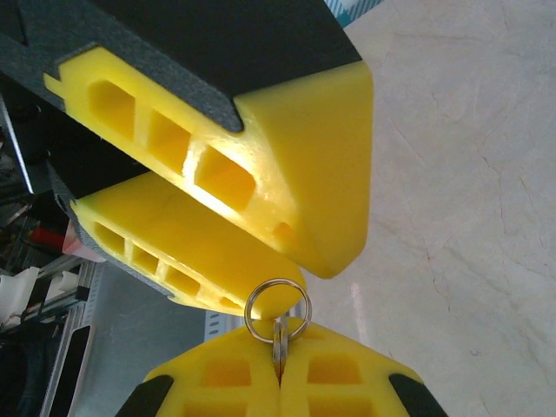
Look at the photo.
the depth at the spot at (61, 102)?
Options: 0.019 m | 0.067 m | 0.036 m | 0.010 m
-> 0.067 m
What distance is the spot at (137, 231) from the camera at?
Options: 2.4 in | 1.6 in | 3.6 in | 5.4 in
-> 3.6 in
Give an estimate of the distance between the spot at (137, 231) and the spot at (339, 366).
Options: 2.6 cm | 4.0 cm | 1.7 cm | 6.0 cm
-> 6.0 cm
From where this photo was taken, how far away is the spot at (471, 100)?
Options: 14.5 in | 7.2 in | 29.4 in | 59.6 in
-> 14.5 in
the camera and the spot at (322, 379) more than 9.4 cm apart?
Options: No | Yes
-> No
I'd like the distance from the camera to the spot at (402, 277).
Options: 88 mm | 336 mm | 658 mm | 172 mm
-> 336 mm
